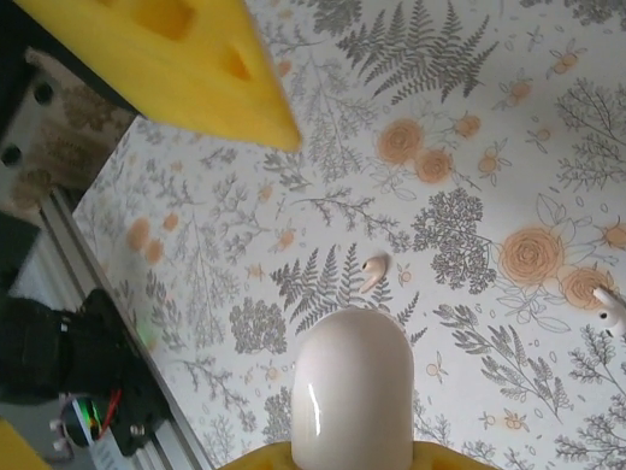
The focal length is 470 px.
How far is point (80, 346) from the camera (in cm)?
45.7
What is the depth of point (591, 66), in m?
0.325
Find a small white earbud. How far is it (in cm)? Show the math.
Position in the image: (614, 316)
Edge pixels: (609, 292), (618, 336)
Apparent span = √((618 - 609)² + (336 - 292)²) = 45 px
True span ≈ 2.7 cm
Depth = focal length · true span / apparent span = 470 · 2.7 / 45 = 28.2 cm
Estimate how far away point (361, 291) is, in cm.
37.6
